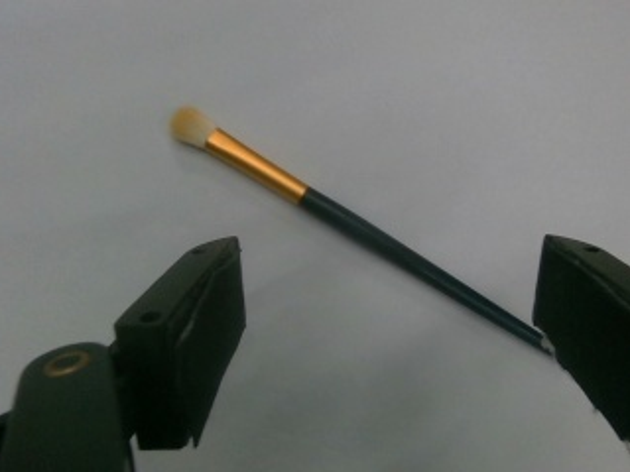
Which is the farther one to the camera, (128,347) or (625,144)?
(625,144)

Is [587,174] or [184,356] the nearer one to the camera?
[184,356]

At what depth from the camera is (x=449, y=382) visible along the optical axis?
143 millimetres

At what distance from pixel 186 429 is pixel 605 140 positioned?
19.3 centimetres

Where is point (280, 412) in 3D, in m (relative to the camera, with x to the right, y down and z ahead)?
(-0.010, 0.055, 0.134)

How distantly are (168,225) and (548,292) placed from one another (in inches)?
4.41

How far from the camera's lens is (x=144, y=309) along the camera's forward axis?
71 mm

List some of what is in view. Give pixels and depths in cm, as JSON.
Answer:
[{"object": "makeup brush", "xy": [365, 225], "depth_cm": 14.7}]

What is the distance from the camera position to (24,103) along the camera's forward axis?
144 millimetres

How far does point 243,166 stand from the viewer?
14.5 cm

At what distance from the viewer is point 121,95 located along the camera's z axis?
14.9 centimetres

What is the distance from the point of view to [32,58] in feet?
0.48

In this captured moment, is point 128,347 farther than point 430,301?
No

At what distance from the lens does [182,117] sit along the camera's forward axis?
14.8 centimetres

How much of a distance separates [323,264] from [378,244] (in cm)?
2.0

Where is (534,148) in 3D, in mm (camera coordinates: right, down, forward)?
(90, -36, 168)

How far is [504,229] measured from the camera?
158mm
